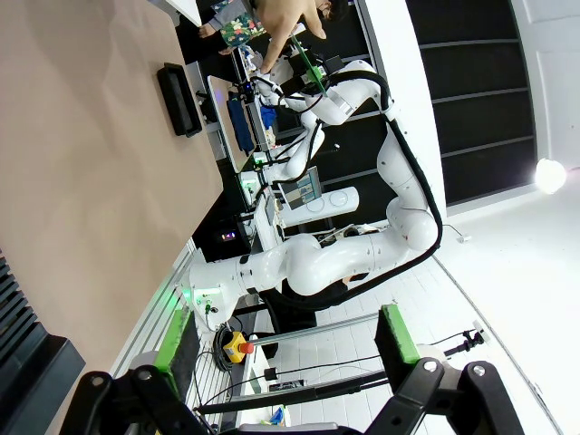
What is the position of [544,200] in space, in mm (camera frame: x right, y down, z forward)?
(4309, -369, 4357)

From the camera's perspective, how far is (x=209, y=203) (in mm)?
844

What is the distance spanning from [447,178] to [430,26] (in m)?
2.390

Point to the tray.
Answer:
(179, 99)

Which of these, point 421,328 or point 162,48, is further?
point 421,328

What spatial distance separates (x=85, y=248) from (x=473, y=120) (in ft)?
17.805

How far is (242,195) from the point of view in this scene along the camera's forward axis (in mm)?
1925

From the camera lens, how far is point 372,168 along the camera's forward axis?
15.810 feet

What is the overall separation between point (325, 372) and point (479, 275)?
2109 millimetres

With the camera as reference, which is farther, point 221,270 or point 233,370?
point 233,370

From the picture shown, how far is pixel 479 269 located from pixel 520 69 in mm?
3608

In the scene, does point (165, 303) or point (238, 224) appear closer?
point (165, 303)

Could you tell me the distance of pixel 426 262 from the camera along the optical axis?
4019 millimetres

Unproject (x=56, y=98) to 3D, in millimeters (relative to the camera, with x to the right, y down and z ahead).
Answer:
(-289, -154, 313)

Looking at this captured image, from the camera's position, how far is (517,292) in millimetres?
2923

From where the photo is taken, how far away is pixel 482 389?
0.082 m

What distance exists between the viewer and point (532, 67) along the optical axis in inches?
156.99

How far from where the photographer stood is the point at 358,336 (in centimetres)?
332.4
